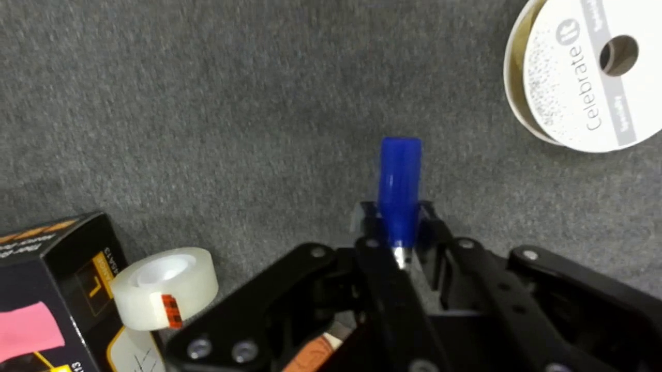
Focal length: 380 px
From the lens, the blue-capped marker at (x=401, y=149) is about 0.16 meters away.
